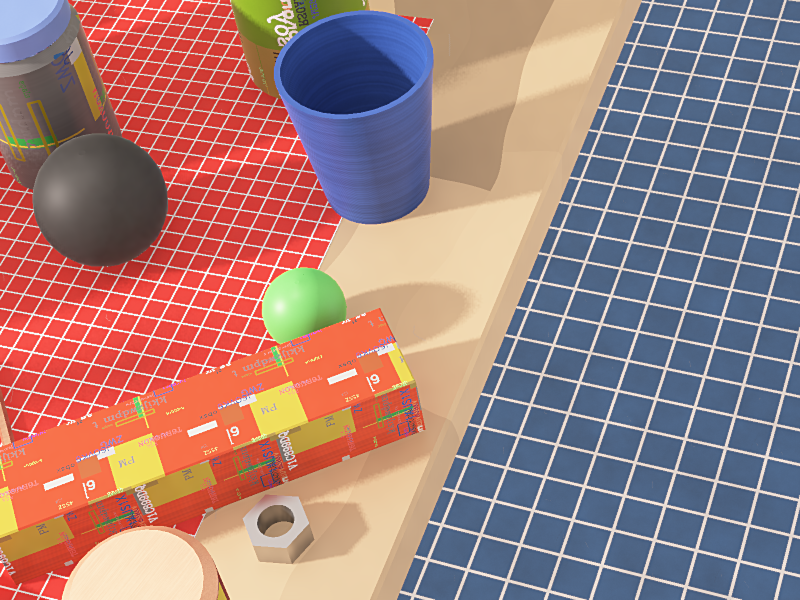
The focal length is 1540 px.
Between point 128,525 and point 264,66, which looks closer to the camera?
point 128,525

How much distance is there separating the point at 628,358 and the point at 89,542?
3.414ft

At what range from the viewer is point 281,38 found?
0.806 metres

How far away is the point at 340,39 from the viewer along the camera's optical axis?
766 millimetres

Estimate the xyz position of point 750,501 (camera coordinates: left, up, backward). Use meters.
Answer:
(-0.343, -0.197, -1.504)

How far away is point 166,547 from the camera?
514mm

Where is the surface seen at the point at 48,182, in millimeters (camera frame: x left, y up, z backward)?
(170, 57, -745)

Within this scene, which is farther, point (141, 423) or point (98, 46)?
point (98, 46)

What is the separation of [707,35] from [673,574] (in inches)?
30.60

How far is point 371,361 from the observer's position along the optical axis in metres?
0.677

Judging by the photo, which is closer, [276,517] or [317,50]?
[276,517]

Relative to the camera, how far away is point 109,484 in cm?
65.2

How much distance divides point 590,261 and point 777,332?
22.4 centimetres

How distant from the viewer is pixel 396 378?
669mm

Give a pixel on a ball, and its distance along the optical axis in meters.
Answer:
[100, 200], 0.738 meters

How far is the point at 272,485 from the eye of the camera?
0.683 metres

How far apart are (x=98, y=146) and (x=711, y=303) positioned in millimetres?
1043

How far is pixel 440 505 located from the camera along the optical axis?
5.075ft
